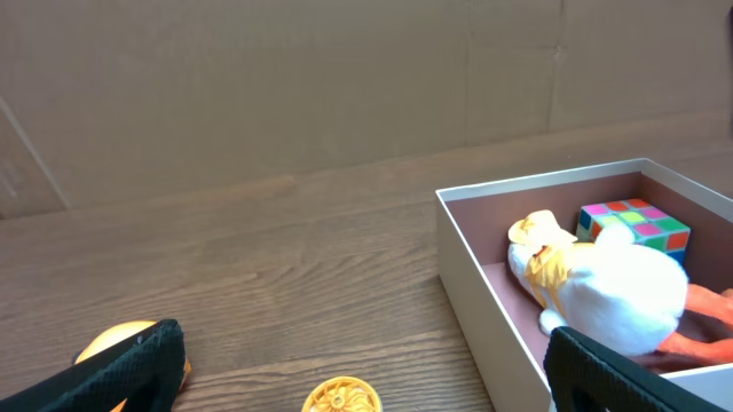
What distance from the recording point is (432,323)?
31.0 cm

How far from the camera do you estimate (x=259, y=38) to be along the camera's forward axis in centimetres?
50.5

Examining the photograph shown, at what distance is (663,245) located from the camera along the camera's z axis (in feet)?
0.937

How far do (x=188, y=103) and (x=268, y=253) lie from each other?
0.274 meters

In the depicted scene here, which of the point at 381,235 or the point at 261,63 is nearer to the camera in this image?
the point at 381,235

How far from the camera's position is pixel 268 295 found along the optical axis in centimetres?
36.5

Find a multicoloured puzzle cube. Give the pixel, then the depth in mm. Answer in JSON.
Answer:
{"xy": [635, 221], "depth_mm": 299}

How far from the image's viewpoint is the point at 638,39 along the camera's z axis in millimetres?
569

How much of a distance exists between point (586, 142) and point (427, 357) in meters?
0.474

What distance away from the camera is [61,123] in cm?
52.9

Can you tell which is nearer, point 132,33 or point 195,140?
point 132,33

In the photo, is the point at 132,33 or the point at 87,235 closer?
the point at 132,33

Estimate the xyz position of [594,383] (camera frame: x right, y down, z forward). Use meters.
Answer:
(0.047, 0.036, 0.076)

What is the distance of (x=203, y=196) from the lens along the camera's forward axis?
0.584 meters

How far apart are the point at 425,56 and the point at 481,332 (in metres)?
0.428

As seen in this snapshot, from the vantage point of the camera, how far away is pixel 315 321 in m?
0.329

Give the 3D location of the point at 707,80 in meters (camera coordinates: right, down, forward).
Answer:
(0.568, -0.213, 0.617)

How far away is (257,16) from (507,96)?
391 millimetres
